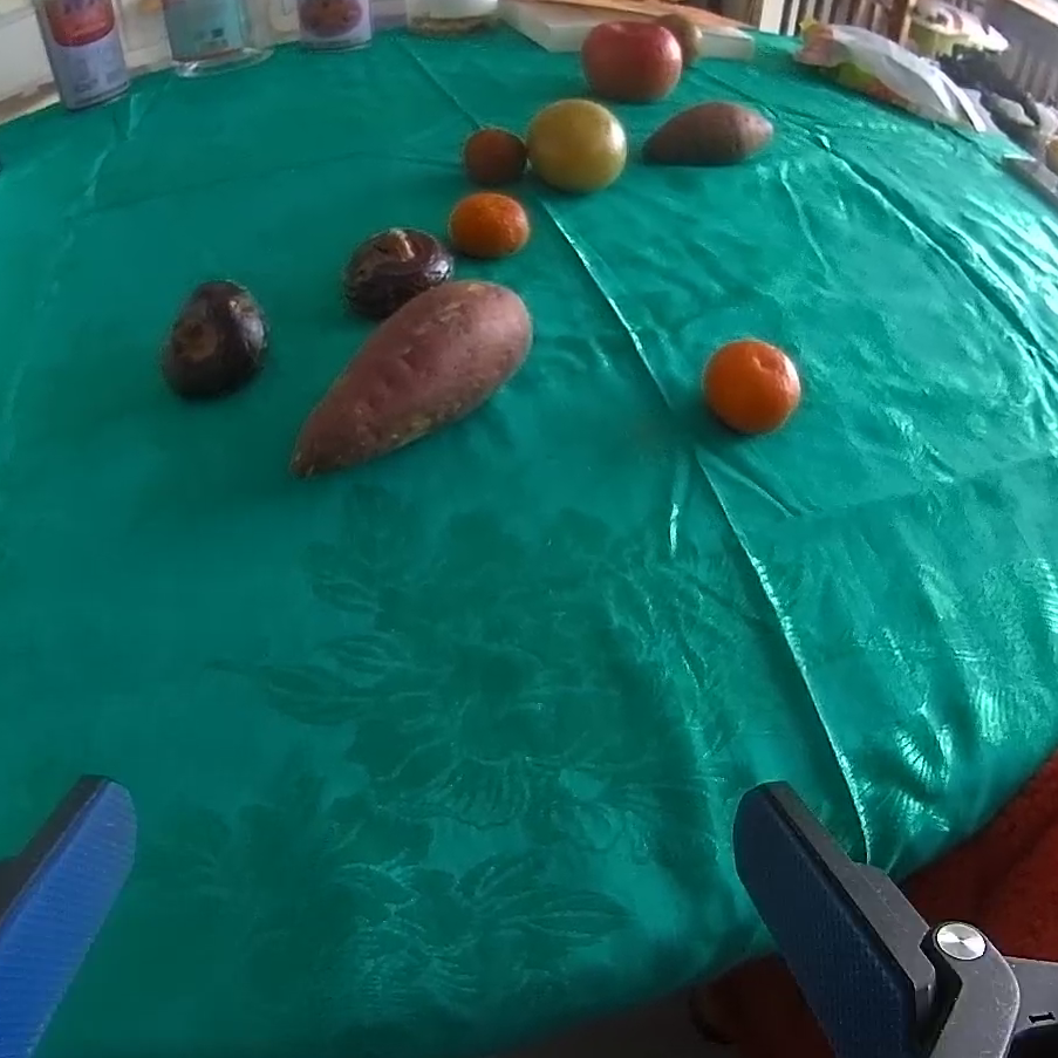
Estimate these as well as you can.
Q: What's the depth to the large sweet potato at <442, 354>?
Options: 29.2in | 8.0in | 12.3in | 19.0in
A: 8.0in
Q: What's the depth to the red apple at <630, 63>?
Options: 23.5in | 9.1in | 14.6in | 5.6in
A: 14.6in
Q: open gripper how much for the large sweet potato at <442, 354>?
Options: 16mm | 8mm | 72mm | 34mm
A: 34mm
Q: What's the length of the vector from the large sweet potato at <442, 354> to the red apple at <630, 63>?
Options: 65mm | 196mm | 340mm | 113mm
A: 340mm
